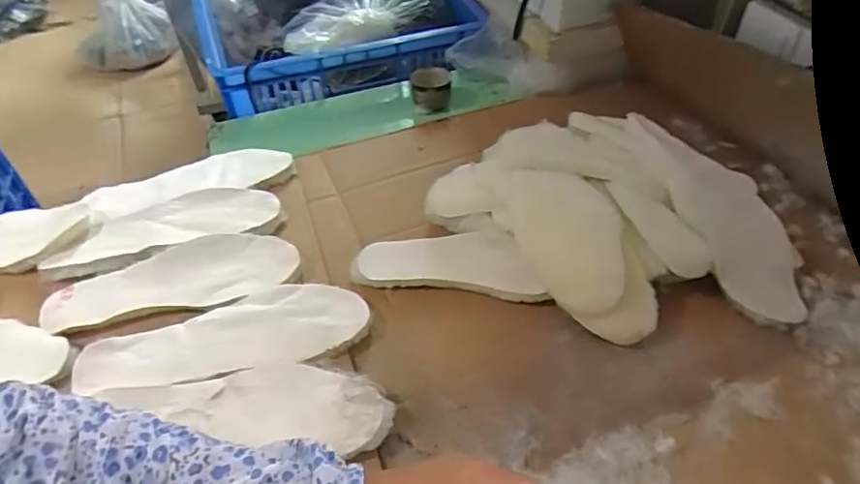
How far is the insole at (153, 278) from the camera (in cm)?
60.2
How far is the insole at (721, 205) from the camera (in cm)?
59.2
